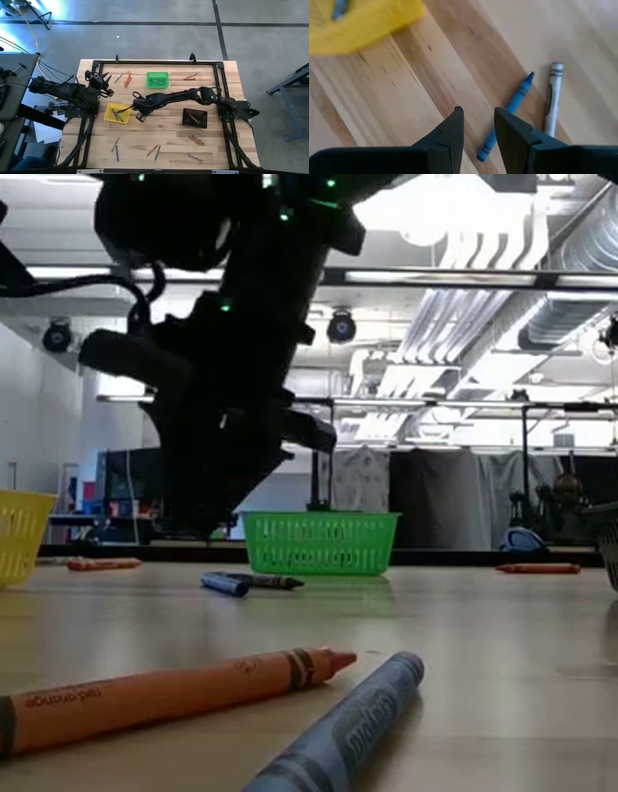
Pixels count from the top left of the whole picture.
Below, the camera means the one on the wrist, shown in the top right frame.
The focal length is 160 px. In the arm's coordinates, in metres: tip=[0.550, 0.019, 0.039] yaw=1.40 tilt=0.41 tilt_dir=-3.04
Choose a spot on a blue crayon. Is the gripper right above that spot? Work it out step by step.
Blue crayon: pixel (514, 102)
Going straight down, the gripper lands at: (482, 108)
Gap right in the picture ≈ 0.028 m
Gap up in the picture ≈ 0.006 m
Picture right, in the arm's axes = (cos(yaw), sin(yaw)) = (cos(1.40), sin(1.40)) = (0.170, 0.985)
Picture up, in the arm's axes = (-sin(yaw), cos(yaw)) = (-0.985, 0.170)
Move = gap right * picture right + gap up * picture up = 0.028 * (0.170, 0.985) + 0.006 * (-0.985, 0.170) = (-0.001, 0.029) m
Target = tip + move = (0.550, 0.019) + (-0.001, 0.029) = (0.549, 0.048) m
Distance to move = sqrt((-0.001)^2 + 0.029^2) = 0.029 m
Lined up (within 0.02 m)? 0.029 >= 0.02, so no
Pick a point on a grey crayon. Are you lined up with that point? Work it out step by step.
Grey crayon: pixel (552, 99)
Going straight down, the gripper lands at: (482, 108)
Gap right in the picture ≈ 0.061 m
Gap up in the picture ≈ 0.009 m
Picture right, in the arm's axes = (cos(yaw), sin(yaw)) = (cos(1.40), sin(1.40)) = (0.170, 0.985)
Picture up, in the arm's axes = (-sin(yaw), cos(yaw)) = (-0.985, 0.170)
Move = gap right * picture right + gap up * picture up = 0.061 * (0.170, 0.985) + 0.009 * (-0.985, 0.170) = (0.002, 0.062) m
Target = tip + move = (0.550, 0.019) + (0.002, 0.062) = (0.552, 0.081) m
Distance to move = sqrt(0.002^2 + 0.062^2) = 0.062 m
Lined up (within 0.02 m)? 0.062 >= 0.02, so no
